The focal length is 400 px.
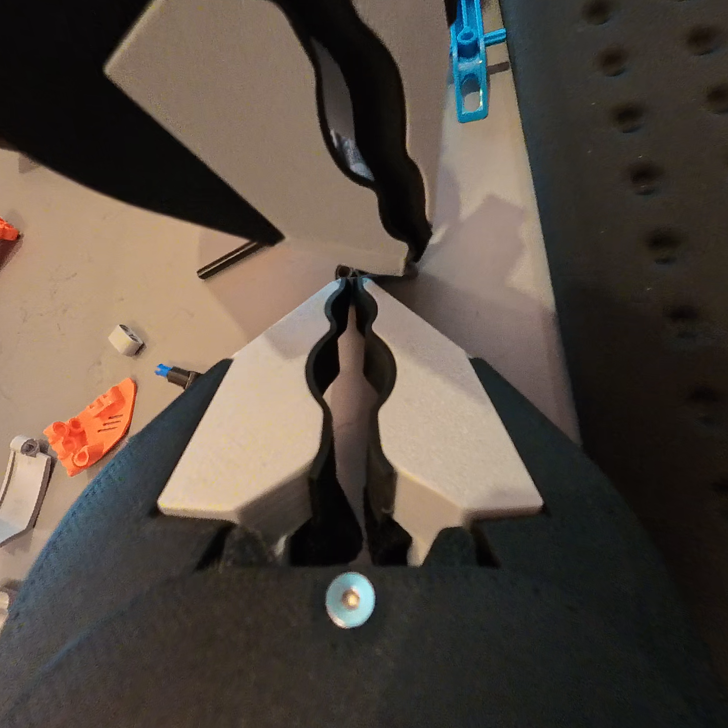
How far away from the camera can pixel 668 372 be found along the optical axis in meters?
0.11

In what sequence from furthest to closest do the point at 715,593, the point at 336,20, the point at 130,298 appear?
the point at 130,298 → the point at 715,593 → the point at 336,20

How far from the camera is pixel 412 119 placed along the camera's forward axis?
3.31 inches

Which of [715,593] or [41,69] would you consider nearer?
[41,69]

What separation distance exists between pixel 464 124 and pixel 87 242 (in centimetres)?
19.7

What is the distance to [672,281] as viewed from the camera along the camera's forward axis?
0.11m

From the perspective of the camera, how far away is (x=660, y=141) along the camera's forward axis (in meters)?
0.11

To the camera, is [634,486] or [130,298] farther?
[130,298]

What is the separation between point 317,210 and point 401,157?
2.7cm

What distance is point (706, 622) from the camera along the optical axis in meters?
0.10

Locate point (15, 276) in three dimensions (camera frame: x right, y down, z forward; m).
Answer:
(-0.195, -0.051, 0.211)

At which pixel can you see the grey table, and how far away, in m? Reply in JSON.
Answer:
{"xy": [61, 287], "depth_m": 0.200}

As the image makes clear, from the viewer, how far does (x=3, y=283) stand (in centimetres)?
21.3

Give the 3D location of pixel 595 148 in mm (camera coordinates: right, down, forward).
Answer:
(72, -68, 119)

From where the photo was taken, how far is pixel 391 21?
0.07m

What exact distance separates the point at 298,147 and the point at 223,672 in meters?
0.08

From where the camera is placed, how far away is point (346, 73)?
81 mm

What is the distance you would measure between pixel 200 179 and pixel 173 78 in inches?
0.55
